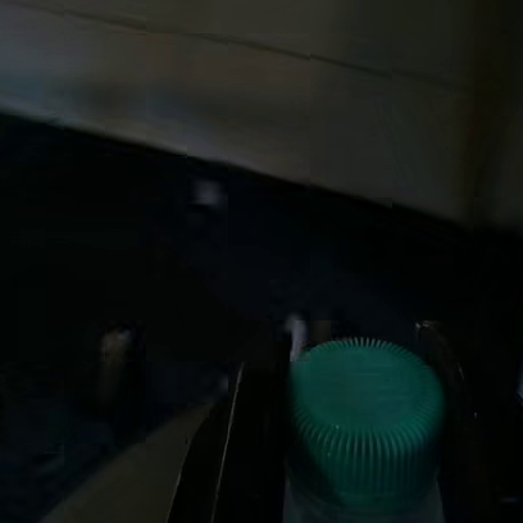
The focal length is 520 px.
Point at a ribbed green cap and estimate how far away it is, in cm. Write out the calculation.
Position in the image: (365, 399)
Opposite edges: (365, 510), (368, 340)
Size in the image = √((368 − 365)² + (510 − 340)²) = 170 px
Actual size ≈ 2.9 cm
Depth = focal length × actual size / size in the image = 520 × 2.9 / 170 = 8.9 cm
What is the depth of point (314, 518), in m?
0.089
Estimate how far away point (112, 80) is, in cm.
85.2
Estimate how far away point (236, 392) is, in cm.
8.6
